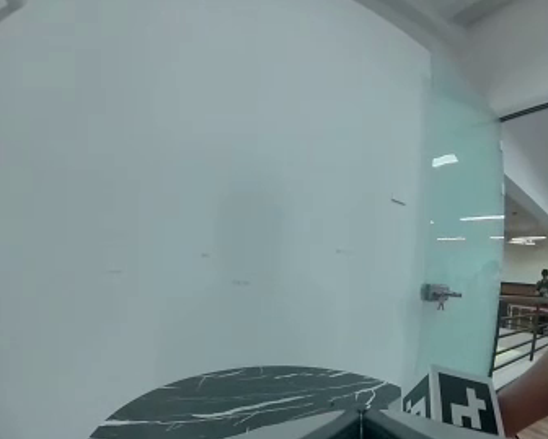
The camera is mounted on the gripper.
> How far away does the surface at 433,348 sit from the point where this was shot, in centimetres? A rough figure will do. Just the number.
91
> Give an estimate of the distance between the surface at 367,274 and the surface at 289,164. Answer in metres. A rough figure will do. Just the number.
0.52
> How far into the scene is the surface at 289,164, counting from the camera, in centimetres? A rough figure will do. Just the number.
93
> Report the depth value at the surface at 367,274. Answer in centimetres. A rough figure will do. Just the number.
93
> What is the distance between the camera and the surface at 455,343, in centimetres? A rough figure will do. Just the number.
94
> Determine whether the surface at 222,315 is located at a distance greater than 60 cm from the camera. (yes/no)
Yes
